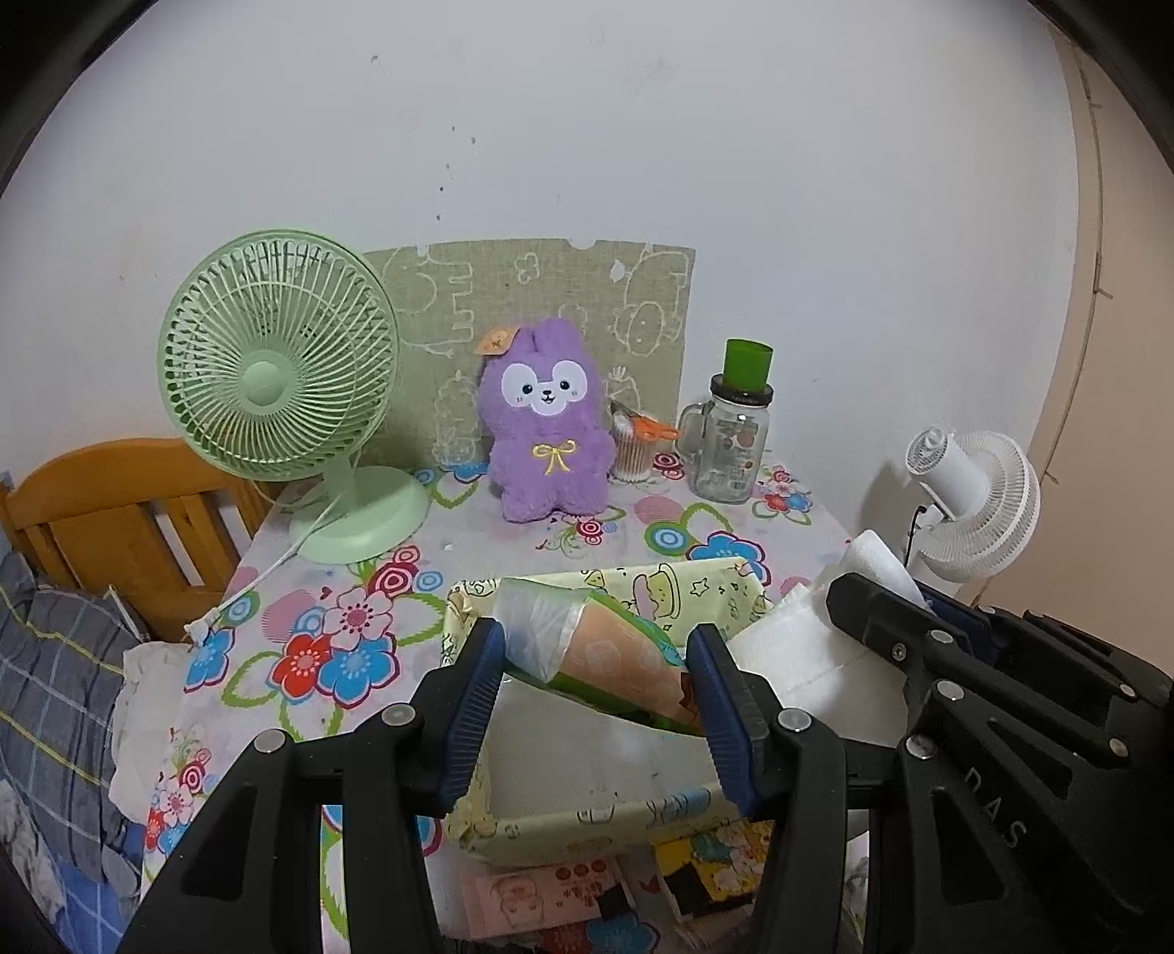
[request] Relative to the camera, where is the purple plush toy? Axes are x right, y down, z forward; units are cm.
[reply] (-5.3, -12.0, 45.1)
